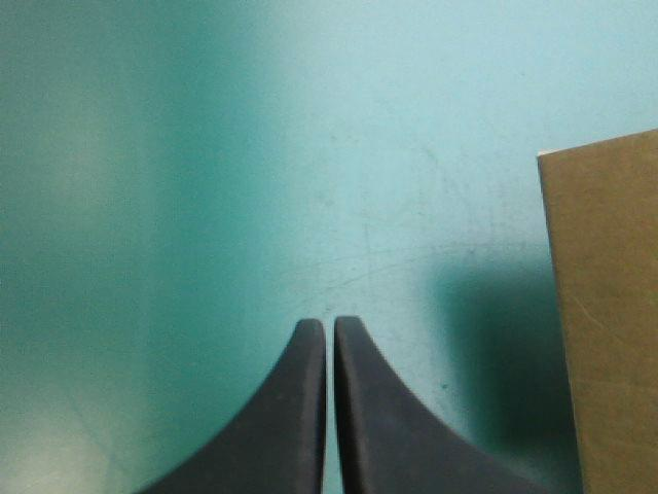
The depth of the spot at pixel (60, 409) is 0.311 m.
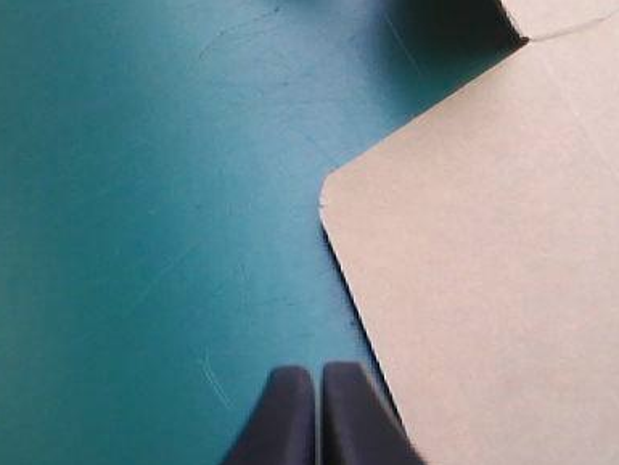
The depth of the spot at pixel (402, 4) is 0.315 m.
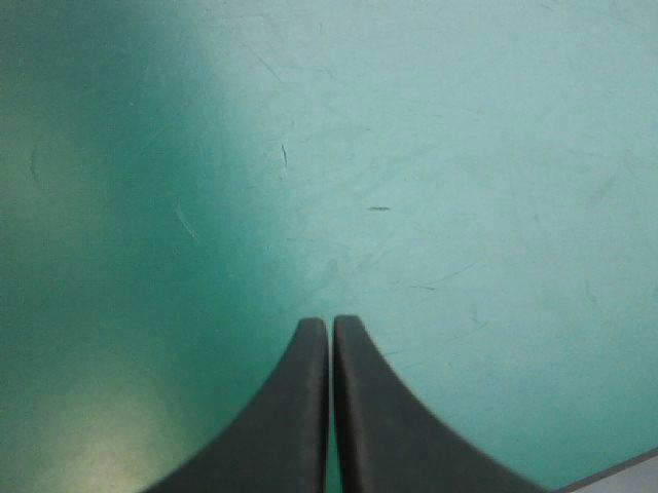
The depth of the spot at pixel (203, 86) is 0.239 m.
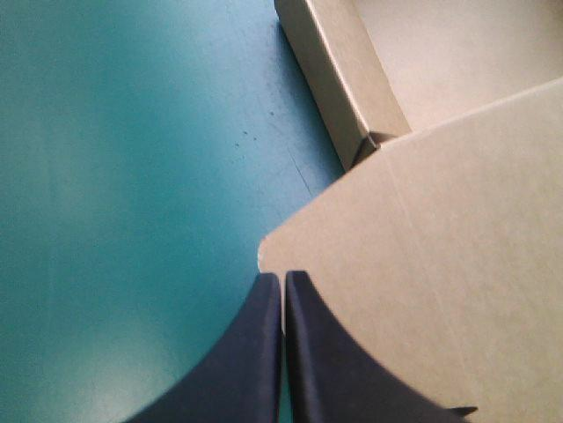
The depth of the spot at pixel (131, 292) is 0.340 m.
